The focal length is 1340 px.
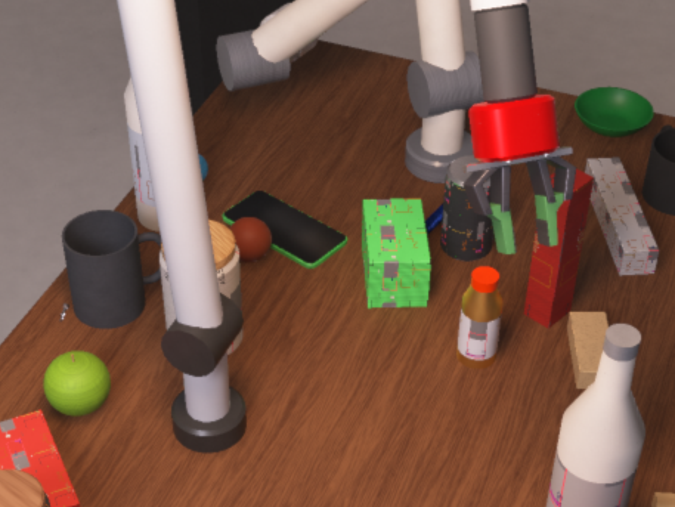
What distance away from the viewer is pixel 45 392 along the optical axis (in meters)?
1.461

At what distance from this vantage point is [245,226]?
1.652 m

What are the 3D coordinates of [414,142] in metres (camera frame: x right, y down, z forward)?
(0.104, -0.150, 1.829)

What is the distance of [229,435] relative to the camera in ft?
4.689

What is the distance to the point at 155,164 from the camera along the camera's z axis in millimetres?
1223

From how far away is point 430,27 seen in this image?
1.722 metres

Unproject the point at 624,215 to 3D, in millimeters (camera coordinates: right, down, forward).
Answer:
(364, -48, 1706)

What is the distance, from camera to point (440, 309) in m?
1.623

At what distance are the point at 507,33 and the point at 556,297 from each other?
1.788 feet

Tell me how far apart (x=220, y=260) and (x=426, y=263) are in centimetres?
26.2

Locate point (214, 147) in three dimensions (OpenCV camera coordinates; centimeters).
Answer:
(-17.2, -14.8, 187.6)

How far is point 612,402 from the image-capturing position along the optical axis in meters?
1.182

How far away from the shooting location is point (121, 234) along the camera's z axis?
1599mm

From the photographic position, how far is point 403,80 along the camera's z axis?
6.600 feet
